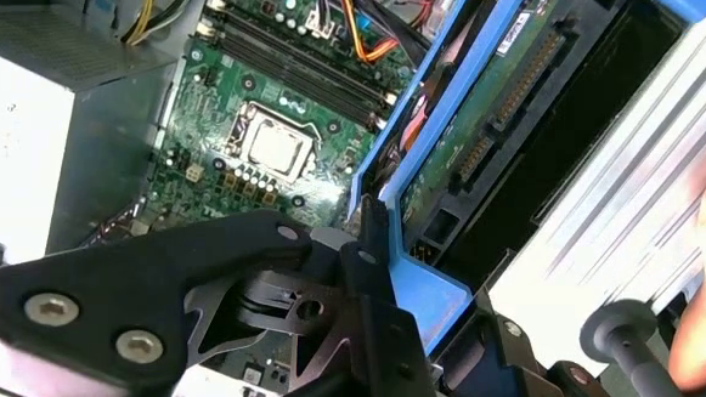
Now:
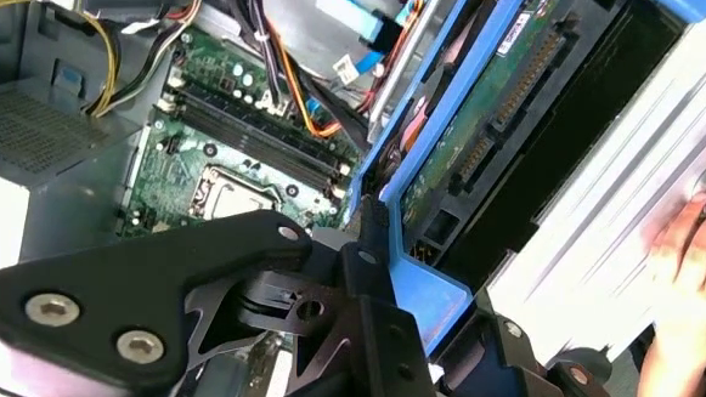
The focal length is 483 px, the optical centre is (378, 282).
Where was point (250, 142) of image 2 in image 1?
[292, 72]
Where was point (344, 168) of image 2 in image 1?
[390, 97]
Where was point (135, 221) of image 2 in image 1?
[169, 162]
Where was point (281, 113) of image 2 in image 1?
[326, 36]
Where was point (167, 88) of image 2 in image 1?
[206, 10]
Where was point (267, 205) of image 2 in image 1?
[308, 143]
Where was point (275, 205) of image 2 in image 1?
[315, 143]
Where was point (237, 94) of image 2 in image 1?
[279, 18]
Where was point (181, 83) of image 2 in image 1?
[222, 4]
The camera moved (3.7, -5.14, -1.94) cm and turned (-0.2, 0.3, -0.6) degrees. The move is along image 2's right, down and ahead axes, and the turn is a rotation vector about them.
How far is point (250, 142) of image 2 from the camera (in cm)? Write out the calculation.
In image 1: (292, 72)
Lens distortion: small
With the camera's turn undone = (292, 72) rotated by (0.2, -0.3, 0.6) degrees = (291, 69)
Shift in y = 69 - 142 = -73 px
Pixels from centre = 69 - 282 = -213 px
Depth = (focal length * move down - pixels from centre * move ahead) / shift = (483 * (-5.14) - (-213) * (-1.94)) / (-73) = (-2482.62 - 413.22) / (-73) = -2895.84 / (-73) = 39.7 cm
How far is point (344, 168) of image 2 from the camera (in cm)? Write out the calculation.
In image 1: (390, 97)
Lens distortion: small
With the camera's turn undone = (390, 97) rotated by (0.2, -0.3, 0.6) degrees = (389, 95)
Shift in y = 95 - 168 = -73 px
Pixels from centre = 95 - 282 = -187 px
Depth = (focal length * move down - pixels from centre * move ahead) / shift = (483 * (-5.14) - (-187) * (-1.94)) / (-73) = (-2482.62 - 362.78) / (-73) = -2845.4 / (-73) = 39.0 cm
